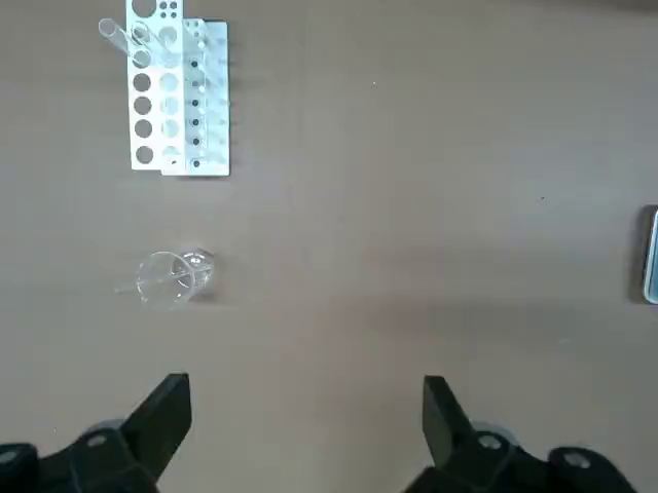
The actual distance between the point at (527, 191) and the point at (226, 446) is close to 62 cm.
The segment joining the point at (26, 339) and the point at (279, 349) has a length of 41 cm.
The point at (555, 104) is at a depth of 58 cm.
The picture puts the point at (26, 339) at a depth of 63 cm.
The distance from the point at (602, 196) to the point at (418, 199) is 27 cm.
